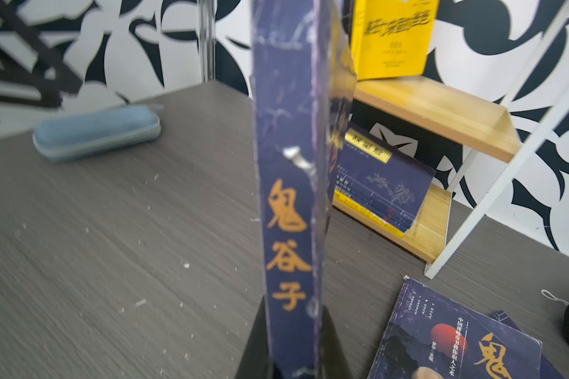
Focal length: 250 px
[INFO] estimated 3D distance, the blue case @ (97, 131) to the dark blue book @ (288, 145): 511 mm.
[INFO] estimated width of the blue case: 76 mm.
[INFO] depth reading for the dark blue book: 46 mm.
